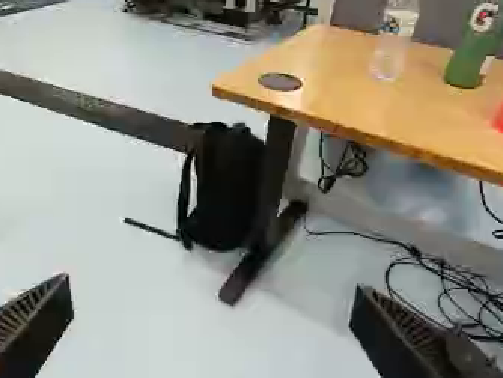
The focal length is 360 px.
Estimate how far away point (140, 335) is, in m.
1.015
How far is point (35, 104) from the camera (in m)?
2.086
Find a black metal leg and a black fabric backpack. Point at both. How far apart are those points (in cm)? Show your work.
Black metal leg: pixel (273, 226), depth ≈ 118.4 cm
Black fabric backpack: pixel (225, 154), depth ≈ 108.0 cm
Offset in the image plane ≈ 27.7 cm
Depth offset = 118.4 - 108.0 = 10.4 cm
Straight-line distance = √(offset in the image plane² + depth offset²) = √(27.7² + 10.4²) = 29.6 cm
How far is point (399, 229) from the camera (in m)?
1.285
